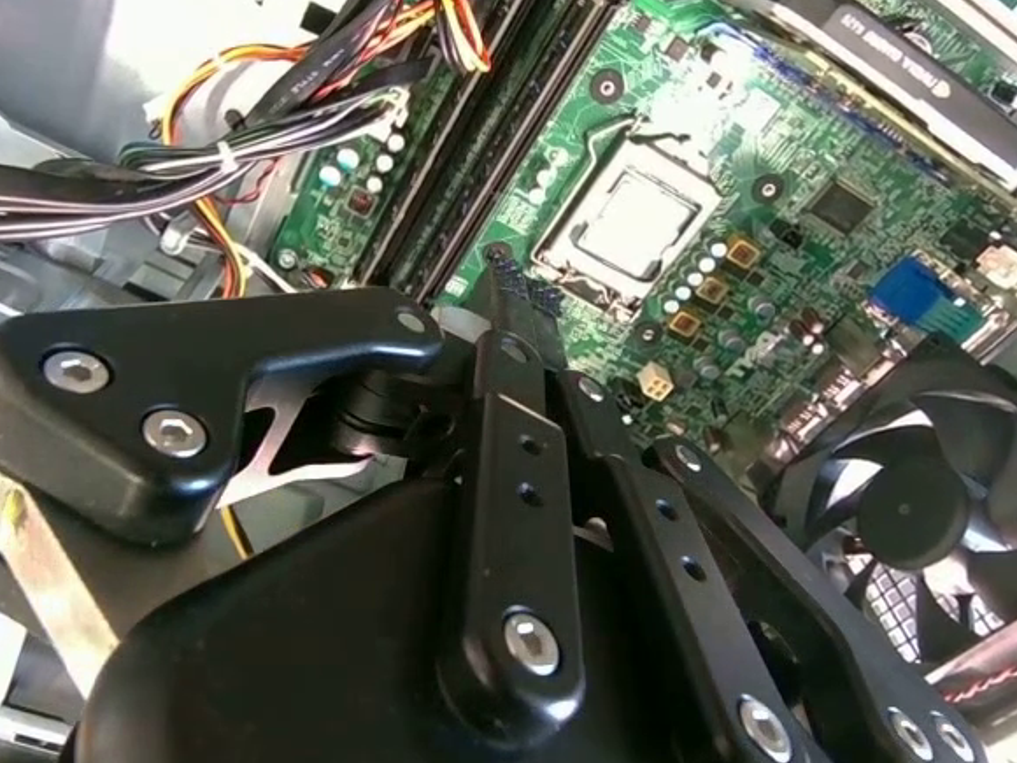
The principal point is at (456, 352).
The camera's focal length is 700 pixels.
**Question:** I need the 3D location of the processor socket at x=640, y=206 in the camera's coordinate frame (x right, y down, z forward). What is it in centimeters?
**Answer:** [6.9, -5.5, 25.9]

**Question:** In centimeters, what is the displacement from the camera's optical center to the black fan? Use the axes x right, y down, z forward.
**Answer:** [15.7, 2.6, 22.5]

